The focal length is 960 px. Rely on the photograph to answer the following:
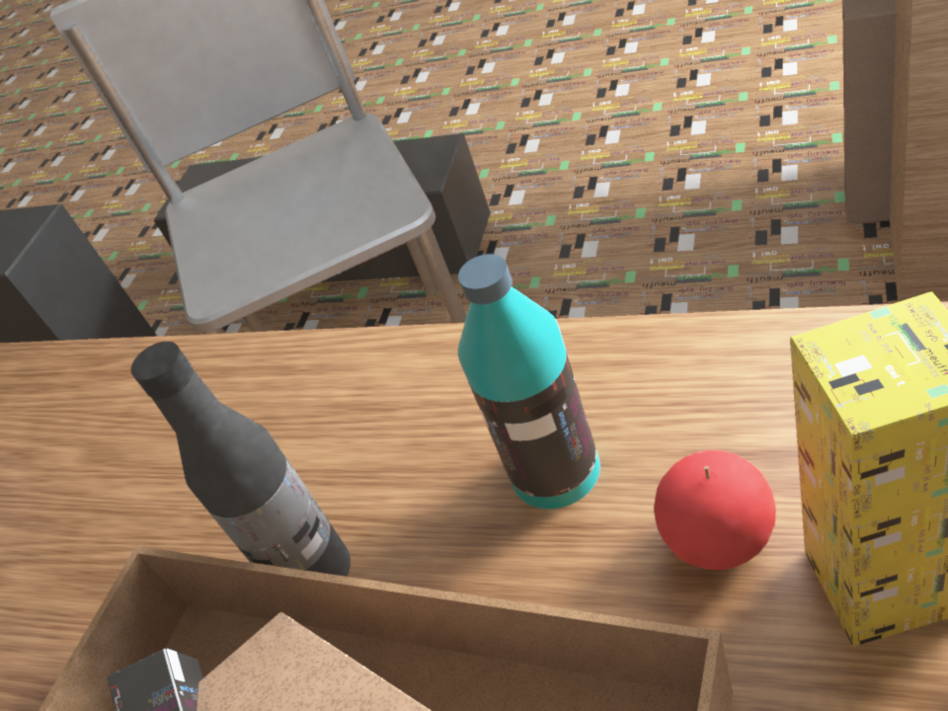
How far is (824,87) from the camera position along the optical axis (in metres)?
2.262

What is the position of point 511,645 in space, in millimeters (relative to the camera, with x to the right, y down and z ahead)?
(23, 179, 591)

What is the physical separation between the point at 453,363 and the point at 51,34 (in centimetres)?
386.2

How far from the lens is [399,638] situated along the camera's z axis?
0.637 meters

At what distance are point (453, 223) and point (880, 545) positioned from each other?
1630 millimetres

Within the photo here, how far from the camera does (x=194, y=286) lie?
1596mm

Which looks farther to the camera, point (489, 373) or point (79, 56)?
point (79, 56)

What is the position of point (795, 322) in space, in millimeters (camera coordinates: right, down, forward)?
(248, -26, 741)

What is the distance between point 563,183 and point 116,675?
1.886m

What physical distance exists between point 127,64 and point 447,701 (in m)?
1.378

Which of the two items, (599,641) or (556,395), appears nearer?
(599,641)

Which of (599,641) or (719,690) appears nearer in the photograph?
(719,690)

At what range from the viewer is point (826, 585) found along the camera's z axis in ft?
1.890

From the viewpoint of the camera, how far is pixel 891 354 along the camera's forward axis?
447 mm

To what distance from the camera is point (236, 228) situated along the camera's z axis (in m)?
1.683

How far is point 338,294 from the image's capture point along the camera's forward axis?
2.235 m

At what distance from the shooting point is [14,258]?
5.464 feet
